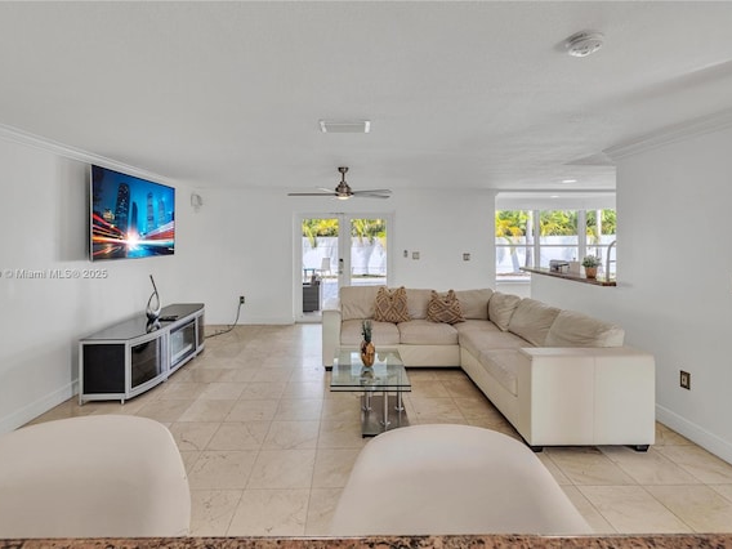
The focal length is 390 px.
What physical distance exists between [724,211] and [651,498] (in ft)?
6.14

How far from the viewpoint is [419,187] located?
6.28 metres

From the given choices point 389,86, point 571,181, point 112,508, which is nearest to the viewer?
point 112,508

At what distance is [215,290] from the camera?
644cm

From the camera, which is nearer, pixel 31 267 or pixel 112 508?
pixel 112 508

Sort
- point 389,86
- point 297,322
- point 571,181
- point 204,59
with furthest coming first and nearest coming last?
point 297,322 > point 571,181 > point 389,86 > point 204,59

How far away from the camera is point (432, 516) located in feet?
2.68

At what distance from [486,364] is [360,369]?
1113 mm

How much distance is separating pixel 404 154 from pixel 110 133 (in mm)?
2528

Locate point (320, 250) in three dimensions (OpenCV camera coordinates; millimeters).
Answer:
(-812, -418, 6736)

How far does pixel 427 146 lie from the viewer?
11.6 feet

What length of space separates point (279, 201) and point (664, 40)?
5.54 meters

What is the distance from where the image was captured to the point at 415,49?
173cm

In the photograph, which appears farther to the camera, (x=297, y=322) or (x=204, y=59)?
(x=297, y=322)

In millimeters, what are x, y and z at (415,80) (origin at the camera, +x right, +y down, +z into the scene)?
(261, -1033, 2062)

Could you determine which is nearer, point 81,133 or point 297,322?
point 81,133

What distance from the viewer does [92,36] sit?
1.58 meters

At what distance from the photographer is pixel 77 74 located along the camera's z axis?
6.28 ft

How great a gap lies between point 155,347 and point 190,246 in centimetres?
289

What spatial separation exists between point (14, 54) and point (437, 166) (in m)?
3.74

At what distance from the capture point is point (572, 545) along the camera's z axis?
0.50 meters

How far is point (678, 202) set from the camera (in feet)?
9.68

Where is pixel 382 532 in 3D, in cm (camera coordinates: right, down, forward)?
(3, 53, 79)
